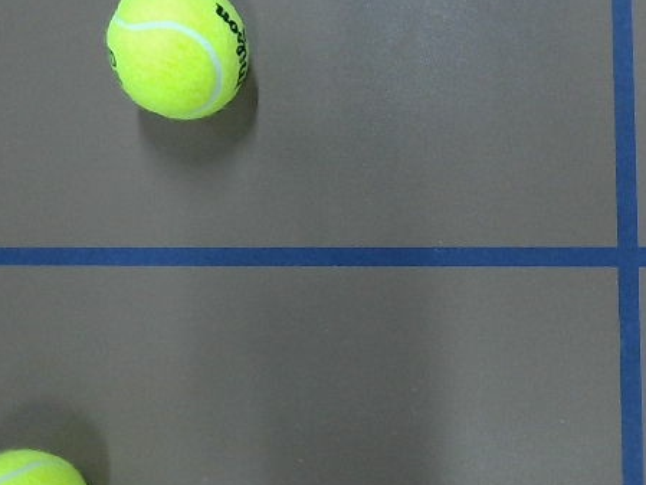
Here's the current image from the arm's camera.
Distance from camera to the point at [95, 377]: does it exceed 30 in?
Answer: no
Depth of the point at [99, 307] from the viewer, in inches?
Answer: Approximately 14.7 in.
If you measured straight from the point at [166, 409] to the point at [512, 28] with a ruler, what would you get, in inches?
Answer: It comes to 10.8 in.
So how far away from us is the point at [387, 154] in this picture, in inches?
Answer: It's roughly 13.8 in from the lens.
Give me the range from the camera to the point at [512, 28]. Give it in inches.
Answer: About 13.4 in from the camera.
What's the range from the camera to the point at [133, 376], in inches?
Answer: It's 14.6 in away.
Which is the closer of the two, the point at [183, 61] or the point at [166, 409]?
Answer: That would be the point at [183, 61].
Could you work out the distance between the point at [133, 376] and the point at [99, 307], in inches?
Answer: I'd say 1.7 in.
